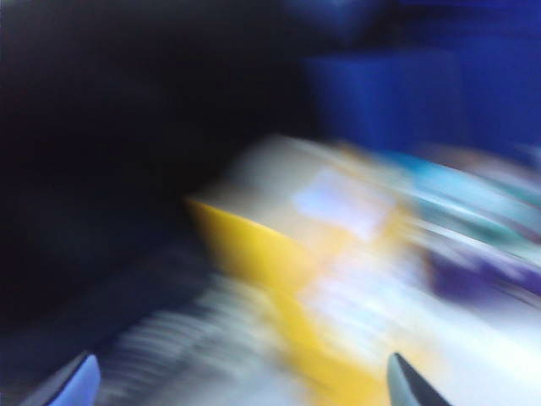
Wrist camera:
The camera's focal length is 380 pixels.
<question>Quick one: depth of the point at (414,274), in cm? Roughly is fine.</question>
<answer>59 cm.</answer>
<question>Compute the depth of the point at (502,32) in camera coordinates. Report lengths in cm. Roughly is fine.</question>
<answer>72 cm.</answer>
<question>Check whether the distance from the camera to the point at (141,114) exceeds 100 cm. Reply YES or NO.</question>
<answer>NO.</answer>
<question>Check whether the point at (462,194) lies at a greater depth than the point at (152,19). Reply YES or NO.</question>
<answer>YES.</answer>
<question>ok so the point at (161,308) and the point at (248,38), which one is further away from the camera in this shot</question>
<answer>The point at (161,308).</answer>
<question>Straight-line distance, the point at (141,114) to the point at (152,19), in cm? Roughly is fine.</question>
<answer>11 cm.</answer>
